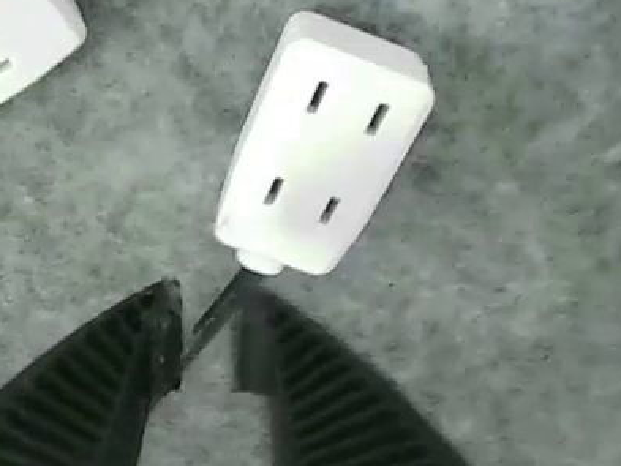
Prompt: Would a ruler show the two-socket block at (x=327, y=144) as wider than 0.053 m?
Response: No

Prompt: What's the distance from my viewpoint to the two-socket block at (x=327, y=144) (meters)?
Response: 0.139

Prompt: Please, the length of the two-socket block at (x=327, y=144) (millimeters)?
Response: 57

